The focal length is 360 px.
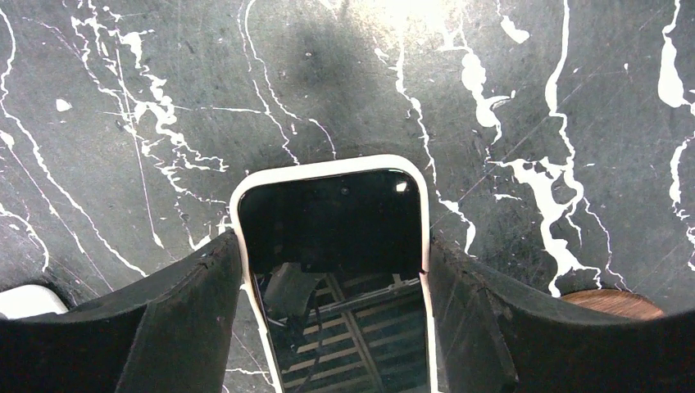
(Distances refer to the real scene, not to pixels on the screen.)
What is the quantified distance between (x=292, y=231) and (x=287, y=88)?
54 millimetres

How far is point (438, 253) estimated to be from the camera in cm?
12.7

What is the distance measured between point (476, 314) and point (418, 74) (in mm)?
85

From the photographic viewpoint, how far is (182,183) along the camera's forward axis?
14.2 centimetres

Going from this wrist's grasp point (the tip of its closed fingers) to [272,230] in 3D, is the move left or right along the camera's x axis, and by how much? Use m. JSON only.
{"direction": "left", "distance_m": 0.024}

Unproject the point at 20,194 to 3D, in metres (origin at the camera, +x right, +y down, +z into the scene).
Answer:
(-0.129, -0.002, 0.141)

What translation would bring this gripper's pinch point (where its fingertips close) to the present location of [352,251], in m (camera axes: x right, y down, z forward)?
(0.007, 0.003, -0.007)

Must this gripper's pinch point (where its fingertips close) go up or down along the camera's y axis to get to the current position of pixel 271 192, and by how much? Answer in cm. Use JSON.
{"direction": "up", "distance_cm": 2.0}

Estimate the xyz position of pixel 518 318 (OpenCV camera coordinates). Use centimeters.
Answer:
(3.6, 2.4, 7.1)

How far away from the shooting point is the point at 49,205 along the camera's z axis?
0.14 metres

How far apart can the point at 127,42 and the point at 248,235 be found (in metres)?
0.08

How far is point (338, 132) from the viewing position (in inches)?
5.36

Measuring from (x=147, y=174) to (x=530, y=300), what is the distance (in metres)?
0.14

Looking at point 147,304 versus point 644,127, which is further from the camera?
point 644,127

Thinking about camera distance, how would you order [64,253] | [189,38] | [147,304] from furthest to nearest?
1. [64,253]
2. [189,38]
3. [147,304]

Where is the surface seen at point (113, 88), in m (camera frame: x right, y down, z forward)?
(-0.083, -0.041, 0.128)

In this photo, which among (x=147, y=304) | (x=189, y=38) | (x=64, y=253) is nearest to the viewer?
(x=147, y=304)

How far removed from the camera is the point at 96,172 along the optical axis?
139 mm

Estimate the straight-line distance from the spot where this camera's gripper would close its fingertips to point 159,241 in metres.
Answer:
0.07

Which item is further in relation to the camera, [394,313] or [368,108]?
[394,313]

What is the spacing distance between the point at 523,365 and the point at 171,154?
0.435ft

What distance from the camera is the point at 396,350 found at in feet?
0.53

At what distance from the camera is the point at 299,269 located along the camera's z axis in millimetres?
145

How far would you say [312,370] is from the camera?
16.3cm

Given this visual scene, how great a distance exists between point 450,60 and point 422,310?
4.03 inches

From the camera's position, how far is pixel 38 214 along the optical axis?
0.14m

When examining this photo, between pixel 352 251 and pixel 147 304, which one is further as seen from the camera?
pixel 352 251
